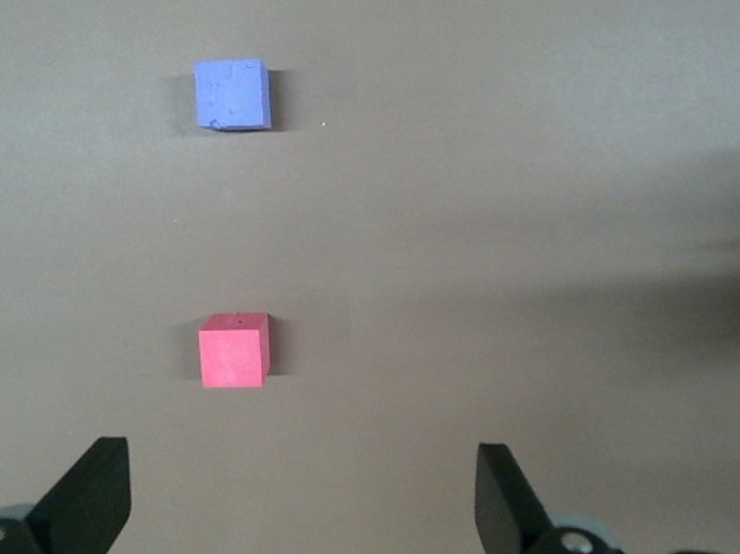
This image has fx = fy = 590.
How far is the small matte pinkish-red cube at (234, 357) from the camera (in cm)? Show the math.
Real size ≈ 7.4 cm
Edges: (234, 313), (234, 386)
Apparent size = 386 - 313 = 73 px
Distance = focal length · real size / apparent size = 590 · 7.4 / 73 = 59.8 cm
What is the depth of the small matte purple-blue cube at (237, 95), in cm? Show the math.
Real size ≈ 6.4 cm
Edges: (196, 97), (267, 94)
Apparent size = √((267 - 196)² + (97 - 94)²) = 71 px
Distance = focal length · real size / apparent size = 590 · 6.4 / 71 = 53.2 cm
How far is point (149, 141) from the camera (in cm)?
60.0
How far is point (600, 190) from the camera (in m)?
0.606
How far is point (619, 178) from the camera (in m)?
0.604
